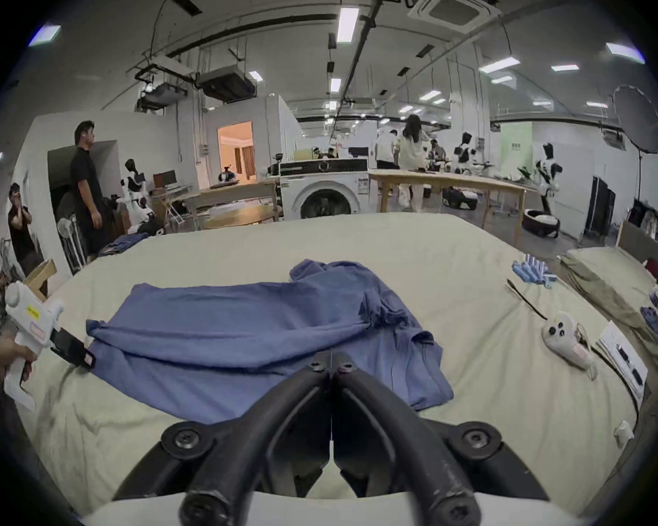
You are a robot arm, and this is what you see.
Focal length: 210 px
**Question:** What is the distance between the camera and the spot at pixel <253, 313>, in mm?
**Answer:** 338

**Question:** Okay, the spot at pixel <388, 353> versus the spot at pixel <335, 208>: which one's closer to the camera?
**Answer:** spot at pixel <388, 353>

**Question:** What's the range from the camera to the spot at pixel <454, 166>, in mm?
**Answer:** 3414

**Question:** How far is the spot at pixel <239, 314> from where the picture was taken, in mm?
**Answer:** 334

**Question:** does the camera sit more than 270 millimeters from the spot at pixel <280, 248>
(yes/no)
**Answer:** yes

